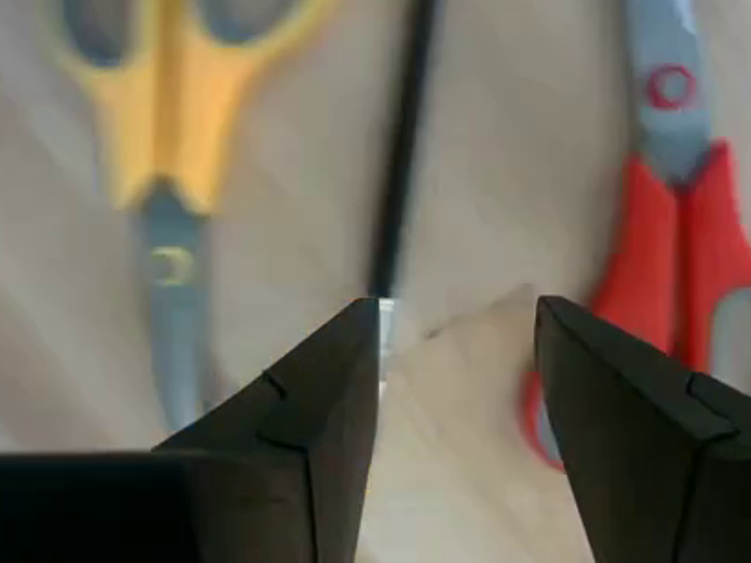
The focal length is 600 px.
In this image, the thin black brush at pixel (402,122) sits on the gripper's left.
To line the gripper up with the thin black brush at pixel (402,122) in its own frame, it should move 13 millimeters to the left and 27 millimeters up.
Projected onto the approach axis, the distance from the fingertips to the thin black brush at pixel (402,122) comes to 56 millimeters.
